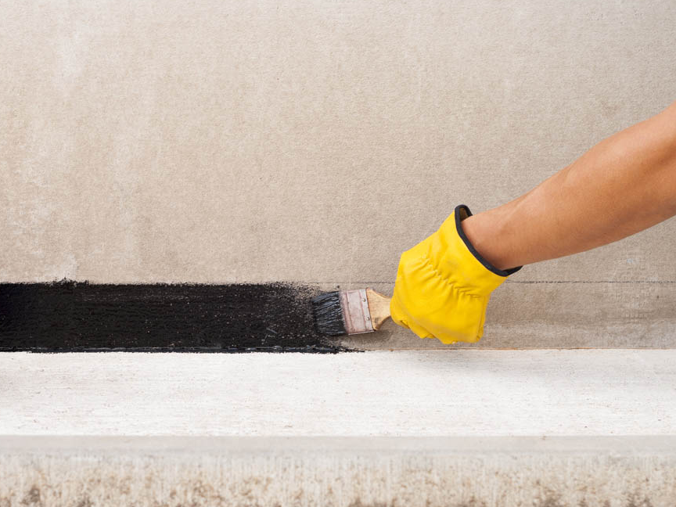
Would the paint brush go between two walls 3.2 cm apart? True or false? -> false
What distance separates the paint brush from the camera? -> 117.7 cm
